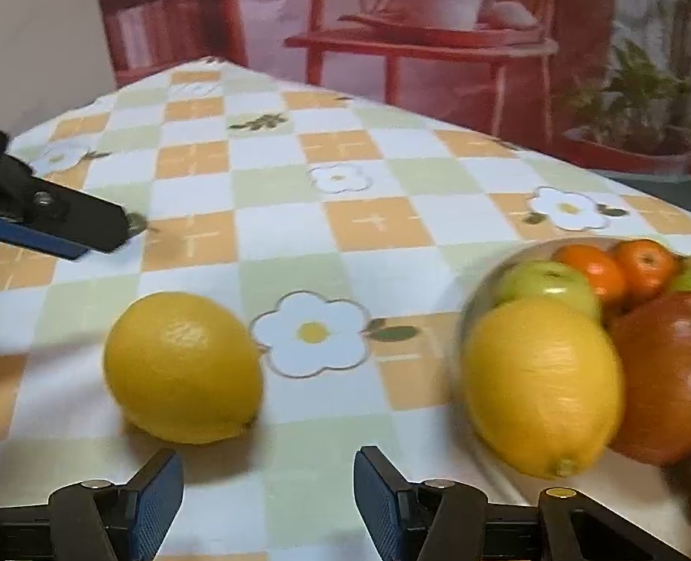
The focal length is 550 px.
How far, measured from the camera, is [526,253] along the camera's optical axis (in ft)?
0.856

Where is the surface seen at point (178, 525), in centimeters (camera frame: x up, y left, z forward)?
(-8.6, 5.8, 17.6)

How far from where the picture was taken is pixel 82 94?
1.061 metres

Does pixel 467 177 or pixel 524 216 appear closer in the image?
pixel 524 216

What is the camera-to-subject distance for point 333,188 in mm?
358

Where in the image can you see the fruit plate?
(518, 478)

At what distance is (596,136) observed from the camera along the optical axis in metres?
0.965

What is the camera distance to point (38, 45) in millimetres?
974

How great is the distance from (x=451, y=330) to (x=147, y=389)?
0.468 ft

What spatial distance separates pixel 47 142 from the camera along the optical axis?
1.447ft

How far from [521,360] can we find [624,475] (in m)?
0.078

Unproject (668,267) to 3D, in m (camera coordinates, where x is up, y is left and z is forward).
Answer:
(0.009, -0.160, 0.242)

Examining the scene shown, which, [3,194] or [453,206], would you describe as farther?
[453,206]

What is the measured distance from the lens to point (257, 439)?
20.7 centimetres

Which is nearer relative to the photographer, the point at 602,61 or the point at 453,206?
the point at 453,206

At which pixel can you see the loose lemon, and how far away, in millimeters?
[183,367], 176 millimeters

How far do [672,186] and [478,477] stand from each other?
1121 mm

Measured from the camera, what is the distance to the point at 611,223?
1.108 ft

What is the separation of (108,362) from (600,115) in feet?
3.292
